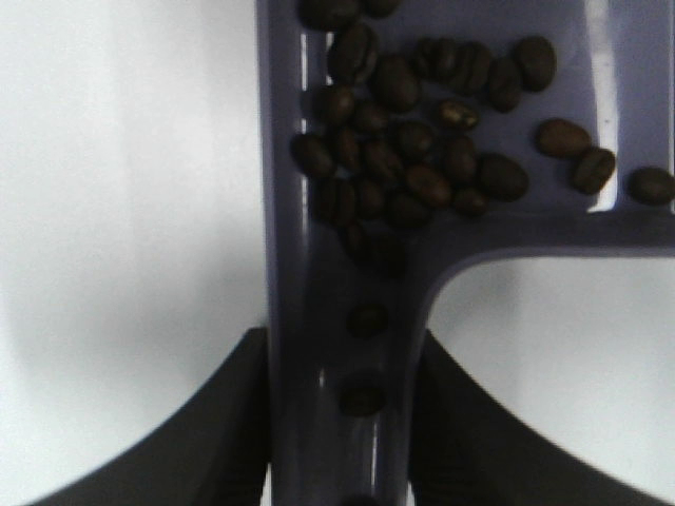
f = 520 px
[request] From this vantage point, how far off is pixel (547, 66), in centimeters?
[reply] Around 12.0 cm
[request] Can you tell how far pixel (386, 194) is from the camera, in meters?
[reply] Around 0.123 m
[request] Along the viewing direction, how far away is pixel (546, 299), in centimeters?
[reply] Around 12.7 cm
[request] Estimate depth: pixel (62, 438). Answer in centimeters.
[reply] Around 13.4 cm
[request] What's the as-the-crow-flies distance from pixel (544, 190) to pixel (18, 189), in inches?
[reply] Around 4.8 in
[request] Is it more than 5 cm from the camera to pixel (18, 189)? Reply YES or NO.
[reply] YES
